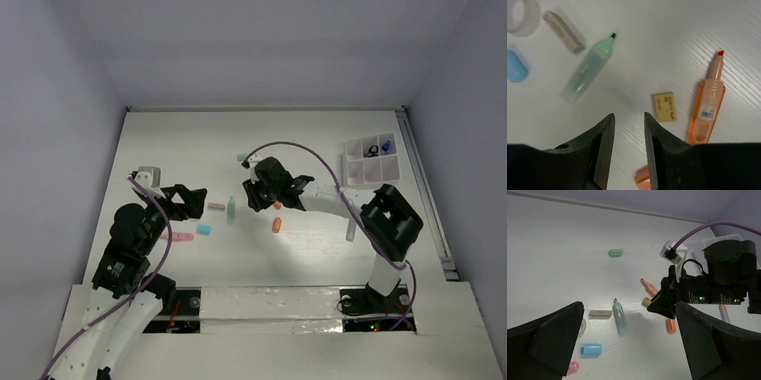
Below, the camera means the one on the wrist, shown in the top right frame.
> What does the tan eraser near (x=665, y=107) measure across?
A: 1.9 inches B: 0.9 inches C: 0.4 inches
B: 0.9 inches
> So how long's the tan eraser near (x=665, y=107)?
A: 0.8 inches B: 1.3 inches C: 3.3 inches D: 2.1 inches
B: 1.3 inches
